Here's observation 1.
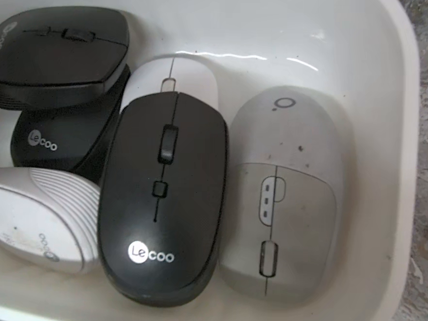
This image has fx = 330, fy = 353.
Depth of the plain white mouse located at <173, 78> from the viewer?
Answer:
19 cm from the camera.
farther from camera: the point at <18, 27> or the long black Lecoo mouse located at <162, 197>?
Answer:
the point at <18, 27>
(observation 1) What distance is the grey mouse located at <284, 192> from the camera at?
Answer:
Its depth is about 16 cm.
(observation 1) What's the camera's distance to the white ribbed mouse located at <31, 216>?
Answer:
Somewhere near 17 cm.
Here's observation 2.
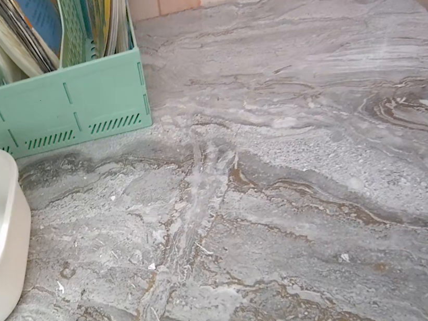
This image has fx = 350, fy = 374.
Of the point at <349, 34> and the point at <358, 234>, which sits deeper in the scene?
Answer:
The point at <349, 34> is farther.
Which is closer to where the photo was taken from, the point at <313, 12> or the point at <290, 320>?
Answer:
The point at <290, 320> is closer.
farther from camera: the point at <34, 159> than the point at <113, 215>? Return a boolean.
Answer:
true
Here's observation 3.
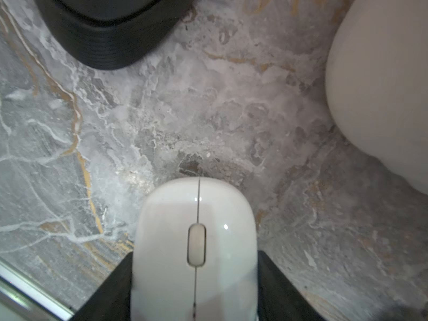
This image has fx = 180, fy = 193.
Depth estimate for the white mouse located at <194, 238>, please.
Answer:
About 7 cm from the camera.
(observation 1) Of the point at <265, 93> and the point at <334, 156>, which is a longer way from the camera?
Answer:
Farther: the point at <265, 93>
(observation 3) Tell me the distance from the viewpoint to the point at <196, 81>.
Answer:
It's about 10 cm away.
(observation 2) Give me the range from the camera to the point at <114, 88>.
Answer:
It's roughly 37 cm from the lens.
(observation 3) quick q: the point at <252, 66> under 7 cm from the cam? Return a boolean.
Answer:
false
